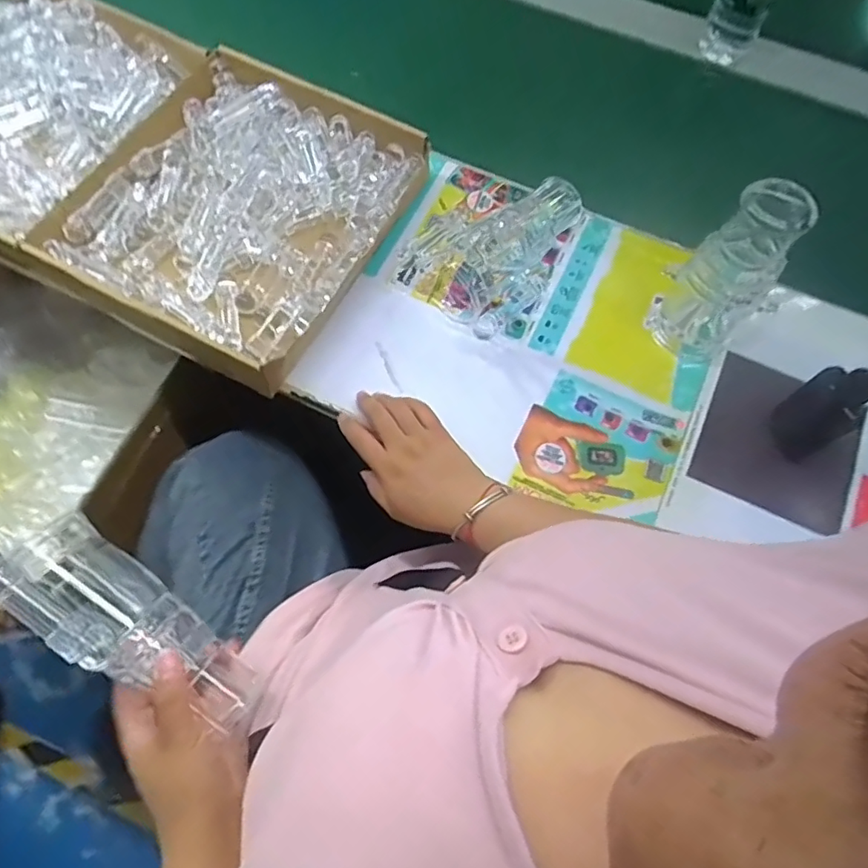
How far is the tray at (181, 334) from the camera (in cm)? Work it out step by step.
Opposite edges: (0, 245), (281, 389)
Actual span: about 32.2 cm
Apparent span = sqrt((281 - 0)^2 + (389 - 245)^2) = 316 px
Focal length: about 590 px
Distance from the camera = focal length * actual span / apparent span = 590 * 32.2 / 316 = 60.1 cm
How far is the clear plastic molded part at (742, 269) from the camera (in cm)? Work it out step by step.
Opposite edges: (802, 186), (667, 349)
Actual span: about 18.3 cm
Apparent span = sqrt((802 - 667)^2 + (349 - 186)^2) = 212 px
Distance from the camera = focal length * actual span / apparent span = 590 * 18.3 / 212 = 50.9 cm
